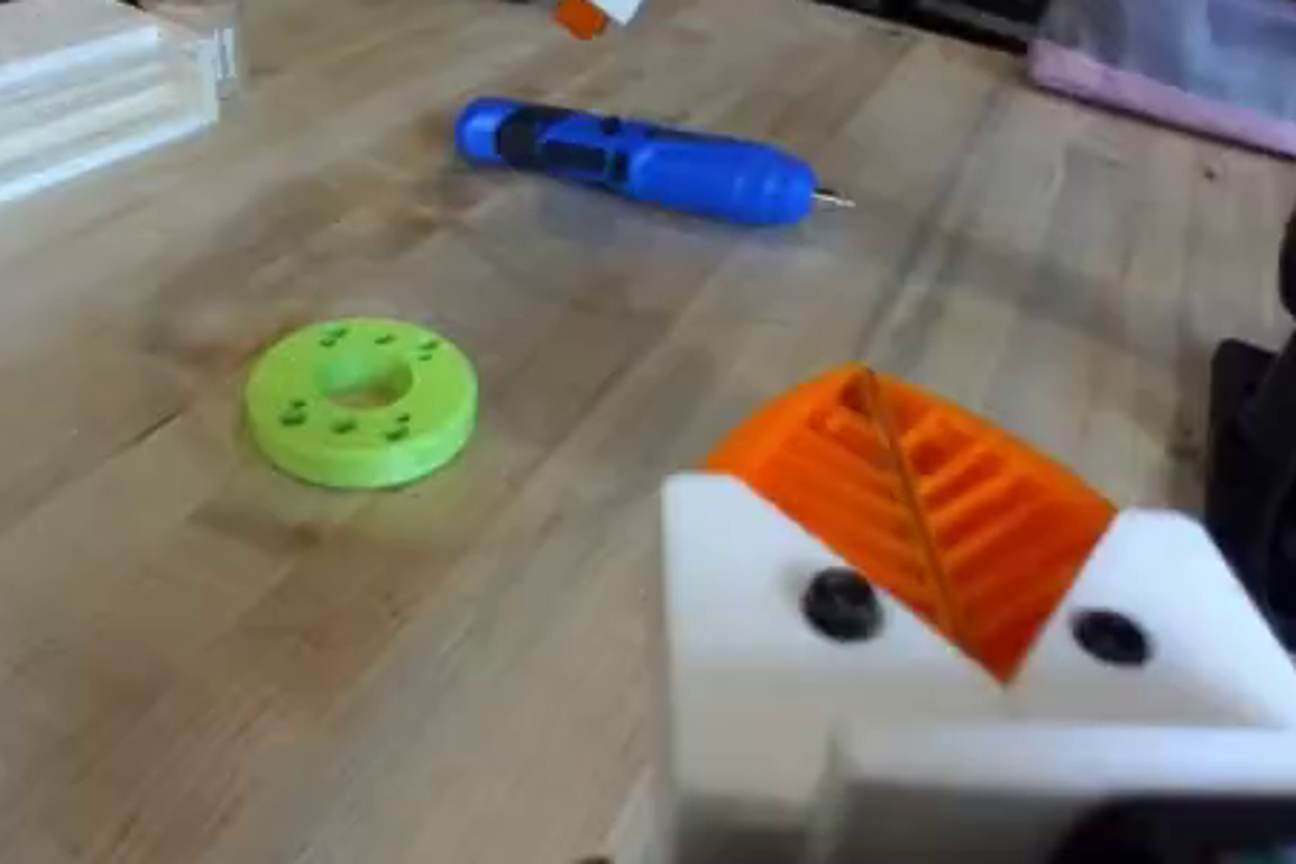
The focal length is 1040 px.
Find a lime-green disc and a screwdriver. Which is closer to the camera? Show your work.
Lime-green disc: at (364, 381), depth ≈ 42.9 cm
Screwdriver: at (725, 178), depth ≈ 56.2 cm
Comparison: 42.9 < 56.2
Answer: lime-green disc
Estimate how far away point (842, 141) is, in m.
0.703
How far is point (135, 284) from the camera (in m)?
0.479
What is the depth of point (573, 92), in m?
0.713
